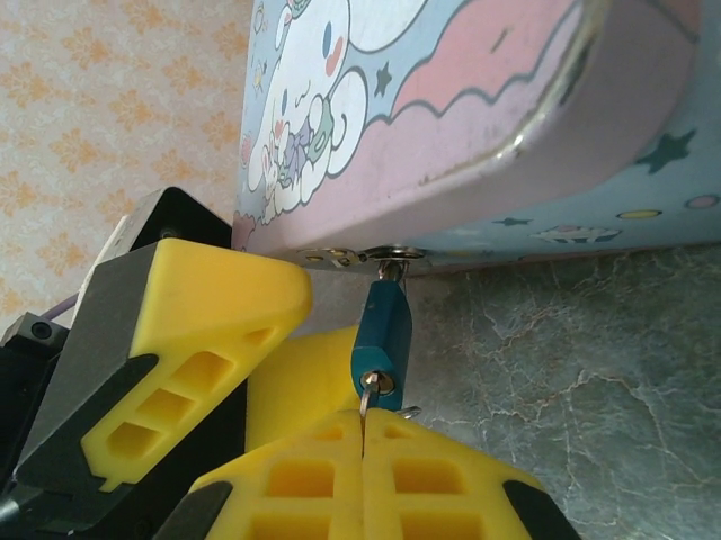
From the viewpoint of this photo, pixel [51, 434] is three inches away.
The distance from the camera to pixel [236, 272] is four inches.
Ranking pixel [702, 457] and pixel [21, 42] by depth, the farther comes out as pixel [21, 42].
